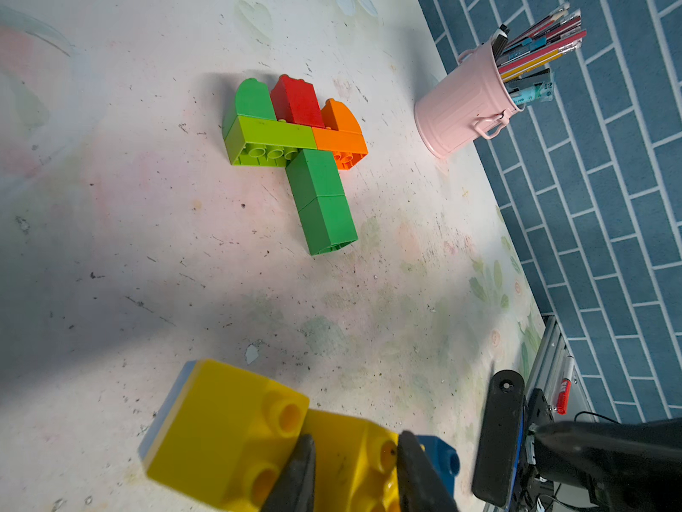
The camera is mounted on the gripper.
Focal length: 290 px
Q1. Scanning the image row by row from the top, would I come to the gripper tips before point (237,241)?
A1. No

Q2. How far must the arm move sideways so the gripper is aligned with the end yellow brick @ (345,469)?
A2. Left: 0.3 cm

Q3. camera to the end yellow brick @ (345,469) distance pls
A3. 8.1 cm

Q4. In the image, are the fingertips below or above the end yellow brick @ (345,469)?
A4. Above

